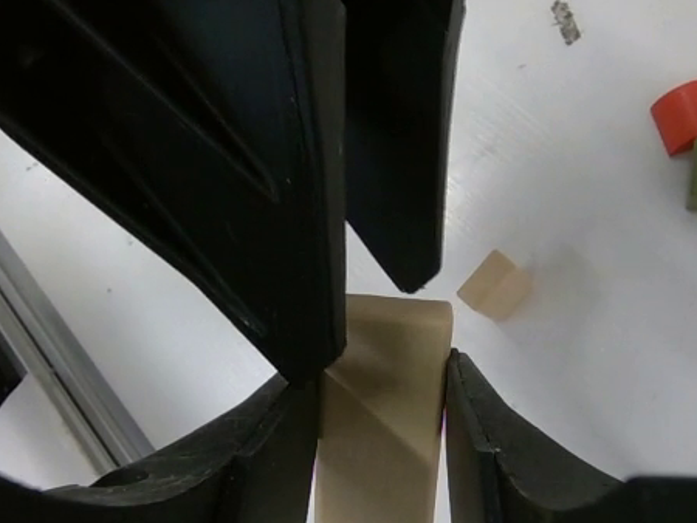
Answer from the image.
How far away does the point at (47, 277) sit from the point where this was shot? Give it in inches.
19.6 in
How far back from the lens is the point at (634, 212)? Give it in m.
0.321 m
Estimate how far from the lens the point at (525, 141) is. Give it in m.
0.355 m
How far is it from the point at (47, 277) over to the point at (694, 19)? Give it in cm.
48.6 cm
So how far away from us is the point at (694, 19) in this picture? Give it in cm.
32.7 cm
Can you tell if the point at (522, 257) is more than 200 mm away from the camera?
Yes
